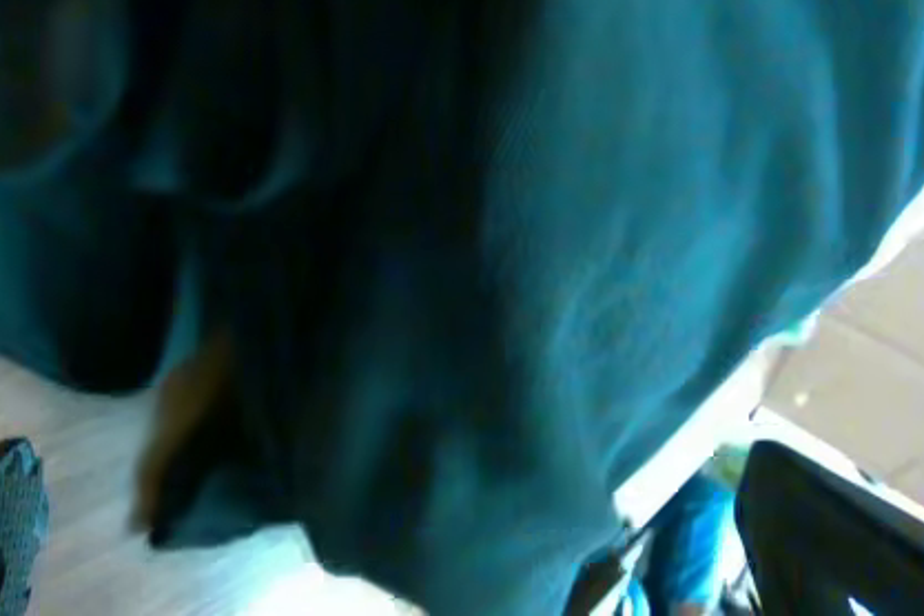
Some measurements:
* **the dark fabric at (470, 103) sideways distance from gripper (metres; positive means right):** 0.011
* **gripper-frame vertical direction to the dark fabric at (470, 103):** up
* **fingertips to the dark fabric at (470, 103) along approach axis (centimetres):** 2.4
